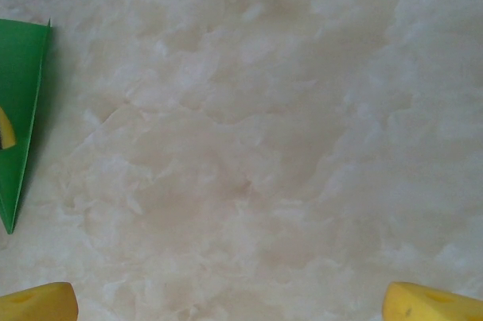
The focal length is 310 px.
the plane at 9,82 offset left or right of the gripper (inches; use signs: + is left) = +8
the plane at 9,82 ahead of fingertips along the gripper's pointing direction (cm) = 24
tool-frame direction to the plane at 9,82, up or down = up
